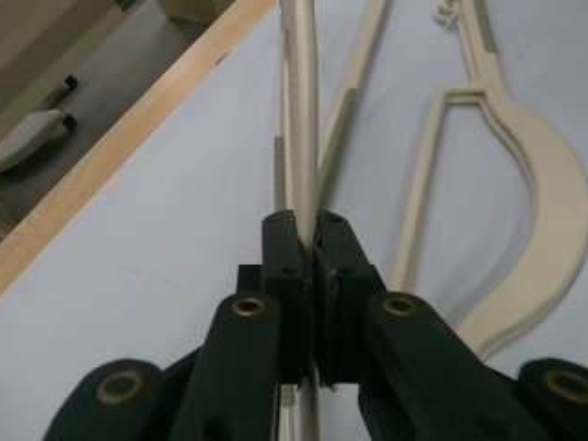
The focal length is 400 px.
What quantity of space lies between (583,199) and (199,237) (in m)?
0.197

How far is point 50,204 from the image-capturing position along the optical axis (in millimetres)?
361

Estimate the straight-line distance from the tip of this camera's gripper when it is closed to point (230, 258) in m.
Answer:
0.125

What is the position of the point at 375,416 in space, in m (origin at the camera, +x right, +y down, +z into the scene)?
(0.015, 0.036, 0.074)

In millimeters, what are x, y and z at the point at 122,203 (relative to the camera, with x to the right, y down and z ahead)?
(-130, -13, 293)

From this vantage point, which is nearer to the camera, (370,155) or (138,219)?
(370,155)

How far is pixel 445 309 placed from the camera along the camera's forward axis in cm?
17.8

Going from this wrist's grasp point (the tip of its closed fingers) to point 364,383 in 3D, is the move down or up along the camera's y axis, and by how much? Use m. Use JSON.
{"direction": "down", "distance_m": 0.025}

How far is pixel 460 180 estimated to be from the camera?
0.208 metres

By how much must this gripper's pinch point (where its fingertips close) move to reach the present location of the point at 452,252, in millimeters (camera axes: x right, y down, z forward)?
(73, 7, 77)

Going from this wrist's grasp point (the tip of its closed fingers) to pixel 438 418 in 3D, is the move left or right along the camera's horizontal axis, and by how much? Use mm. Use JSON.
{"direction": "right", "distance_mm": 17}

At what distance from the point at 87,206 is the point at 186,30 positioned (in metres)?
1.646

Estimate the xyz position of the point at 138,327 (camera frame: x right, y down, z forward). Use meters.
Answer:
(-0.092, 0.064, 0.229)

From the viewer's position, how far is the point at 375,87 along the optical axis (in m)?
0.263

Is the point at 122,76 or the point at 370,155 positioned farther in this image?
the point at 122,76

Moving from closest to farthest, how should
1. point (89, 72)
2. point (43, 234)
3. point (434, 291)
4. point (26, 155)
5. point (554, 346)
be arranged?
point (554, 346), point (434, 291), point (43, 234), point (26, 155), point (89, 72)

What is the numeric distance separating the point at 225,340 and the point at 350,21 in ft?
1.002

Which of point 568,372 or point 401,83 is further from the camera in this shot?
point 401,83

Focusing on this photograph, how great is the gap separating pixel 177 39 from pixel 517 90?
5.757ft

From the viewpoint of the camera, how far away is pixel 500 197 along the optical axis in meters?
0.196

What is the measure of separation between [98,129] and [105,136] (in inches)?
52.64

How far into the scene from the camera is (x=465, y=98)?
0.232 m

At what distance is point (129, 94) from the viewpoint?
159.8cm

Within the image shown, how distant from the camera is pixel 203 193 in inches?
10.54

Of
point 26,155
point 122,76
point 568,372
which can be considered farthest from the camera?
point 122,76

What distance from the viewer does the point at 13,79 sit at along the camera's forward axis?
1.086 meters

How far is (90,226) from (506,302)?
10.70 inches
